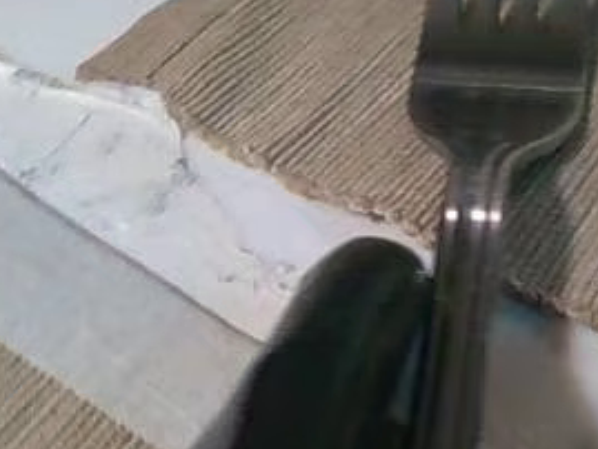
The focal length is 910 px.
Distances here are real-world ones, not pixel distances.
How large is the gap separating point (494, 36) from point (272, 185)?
0.146 feet

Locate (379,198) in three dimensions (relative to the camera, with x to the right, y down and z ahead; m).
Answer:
(0.012, -0.004, 0.129)

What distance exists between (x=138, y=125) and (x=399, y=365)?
0.073m

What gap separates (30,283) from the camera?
0.131 meters

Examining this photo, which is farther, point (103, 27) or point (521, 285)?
point (103, 27)

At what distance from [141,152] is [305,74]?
0.028 meters

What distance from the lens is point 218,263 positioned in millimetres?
127

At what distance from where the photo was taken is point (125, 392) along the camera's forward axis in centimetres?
11.7

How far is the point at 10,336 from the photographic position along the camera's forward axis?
12.5 centimetres

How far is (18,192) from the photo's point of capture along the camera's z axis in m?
0.142

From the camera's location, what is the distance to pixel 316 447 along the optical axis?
68 millimetres

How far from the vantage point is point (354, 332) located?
0.084 m

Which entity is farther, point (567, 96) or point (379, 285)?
point (567, 96)

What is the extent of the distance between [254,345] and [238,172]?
0.098 ft

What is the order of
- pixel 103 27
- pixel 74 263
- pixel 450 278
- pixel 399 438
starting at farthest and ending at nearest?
pixel 103 27, pixel 74 263, pixel 450 278, pixel 399 438

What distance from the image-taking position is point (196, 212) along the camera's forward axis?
0.438 feet

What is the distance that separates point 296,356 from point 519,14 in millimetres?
88

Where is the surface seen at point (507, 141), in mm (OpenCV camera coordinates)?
(30, -12, 128)

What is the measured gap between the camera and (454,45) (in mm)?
145

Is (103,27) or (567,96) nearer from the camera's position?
(567,96)

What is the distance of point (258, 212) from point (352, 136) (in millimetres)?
19

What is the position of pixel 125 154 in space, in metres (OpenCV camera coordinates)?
(-0.026, -0.011, 0.143)

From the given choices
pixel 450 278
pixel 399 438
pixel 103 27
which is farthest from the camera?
pixel 103 27
